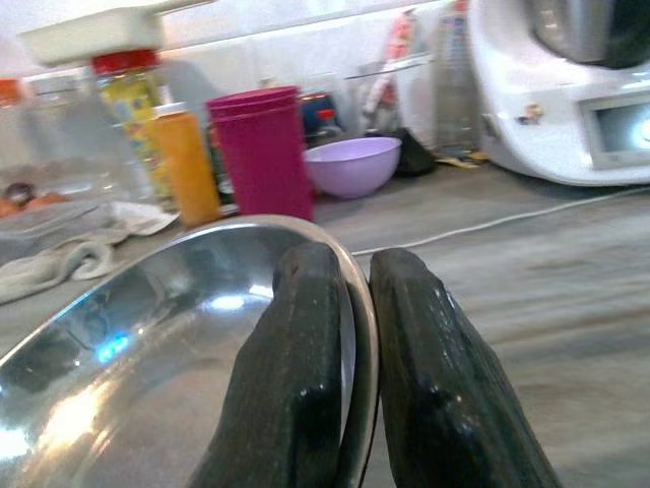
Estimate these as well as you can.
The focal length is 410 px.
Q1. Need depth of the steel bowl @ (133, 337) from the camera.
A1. The camera's distance to the steel bowl @ (133, 337) comes out to 7.5 inches.

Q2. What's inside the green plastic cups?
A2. The plastic cups by the wall are magenta, not green, and their contents can't be seen.

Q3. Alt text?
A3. A black gripper holds the rim of a shiny metal bowl on a cluttered kitchen counter.

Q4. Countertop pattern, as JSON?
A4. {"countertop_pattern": "streaky wood-like grain"}

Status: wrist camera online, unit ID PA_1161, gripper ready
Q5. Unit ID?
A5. PA_1161

